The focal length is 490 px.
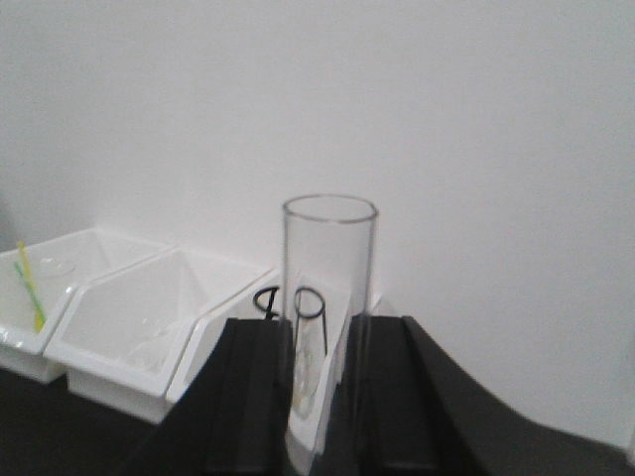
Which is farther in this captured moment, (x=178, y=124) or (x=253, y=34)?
(x=178, y=124)

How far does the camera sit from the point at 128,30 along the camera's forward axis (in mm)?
697

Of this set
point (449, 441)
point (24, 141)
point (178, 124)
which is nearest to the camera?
point (449, 441)

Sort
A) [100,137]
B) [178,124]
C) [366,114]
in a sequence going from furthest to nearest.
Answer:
[100,137] > [178,124] > [366,114]

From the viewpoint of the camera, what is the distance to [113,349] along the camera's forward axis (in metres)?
0.606

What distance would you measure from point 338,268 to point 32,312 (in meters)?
0.663

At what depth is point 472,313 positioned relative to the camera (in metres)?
0.611

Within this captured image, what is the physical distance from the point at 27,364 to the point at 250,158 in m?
0.364

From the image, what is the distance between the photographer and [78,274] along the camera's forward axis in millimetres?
734

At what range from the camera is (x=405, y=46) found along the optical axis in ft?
1.888

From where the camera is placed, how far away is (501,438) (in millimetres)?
70

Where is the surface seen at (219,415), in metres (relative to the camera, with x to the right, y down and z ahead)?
(-0.016, 0.031, 0.080)

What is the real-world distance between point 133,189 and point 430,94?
456 mm

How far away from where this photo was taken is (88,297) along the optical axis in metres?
0.569

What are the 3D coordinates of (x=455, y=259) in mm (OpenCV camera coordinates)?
(169, 44, 604)

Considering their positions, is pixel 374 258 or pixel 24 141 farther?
pixel 24 141

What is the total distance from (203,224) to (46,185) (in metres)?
0.297

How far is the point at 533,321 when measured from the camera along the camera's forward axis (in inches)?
23.14

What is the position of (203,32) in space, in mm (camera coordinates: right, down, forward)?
(-150, -254, 658)

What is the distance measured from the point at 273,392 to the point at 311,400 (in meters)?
0.022

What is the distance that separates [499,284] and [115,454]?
0.452 m

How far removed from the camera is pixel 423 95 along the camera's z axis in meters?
0.580
